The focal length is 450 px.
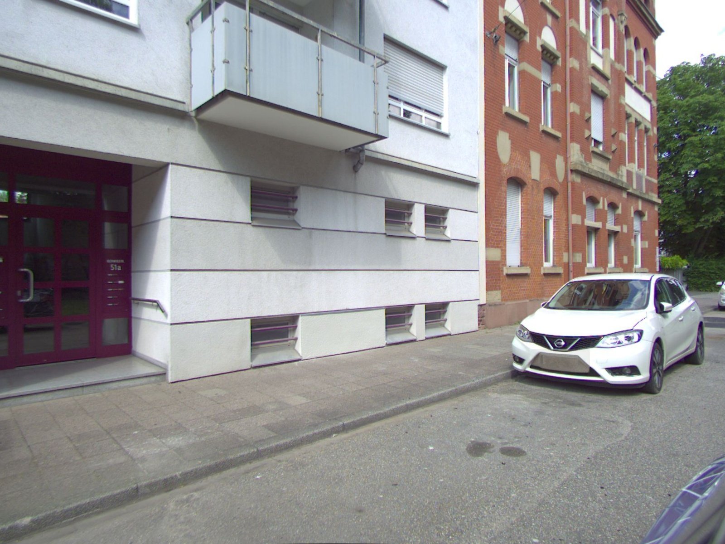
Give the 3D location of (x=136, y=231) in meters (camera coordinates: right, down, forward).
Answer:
(-3.53, -0.60, 6.78)

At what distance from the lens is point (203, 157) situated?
6114 millimetres

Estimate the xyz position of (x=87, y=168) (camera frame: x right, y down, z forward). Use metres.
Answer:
(-4.10, -1.48, 6.45)

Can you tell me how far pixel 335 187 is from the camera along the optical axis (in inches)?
308

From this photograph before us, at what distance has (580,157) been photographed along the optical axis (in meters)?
15.1

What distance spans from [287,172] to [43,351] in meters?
4.85

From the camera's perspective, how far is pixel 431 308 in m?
10.1

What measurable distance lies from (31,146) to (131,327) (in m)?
2.95

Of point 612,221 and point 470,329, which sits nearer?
point 470,329

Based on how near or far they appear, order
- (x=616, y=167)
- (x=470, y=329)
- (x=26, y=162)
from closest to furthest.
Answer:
(x=26, y=162) < (x=470, y=329) < (x=616, y=167)

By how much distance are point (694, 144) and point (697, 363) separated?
103 ft

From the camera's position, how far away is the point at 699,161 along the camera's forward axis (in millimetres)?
32848

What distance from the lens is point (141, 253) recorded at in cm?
658

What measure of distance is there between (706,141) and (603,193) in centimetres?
2557

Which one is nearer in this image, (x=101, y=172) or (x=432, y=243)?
(x=101, y=172)

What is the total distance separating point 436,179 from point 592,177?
858cm

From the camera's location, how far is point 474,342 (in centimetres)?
927

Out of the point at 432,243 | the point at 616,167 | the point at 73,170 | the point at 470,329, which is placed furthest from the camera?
the point at 616,167

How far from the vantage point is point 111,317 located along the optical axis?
666 centimetres

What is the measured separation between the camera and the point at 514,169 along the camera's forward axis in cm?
1233

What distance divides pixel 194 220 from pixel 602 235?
1517cm

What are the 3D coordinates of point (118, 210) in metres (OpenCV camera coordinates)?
(-3.78, -0.91, 6.73)

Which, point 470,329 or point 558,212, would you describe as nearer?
point 470,329
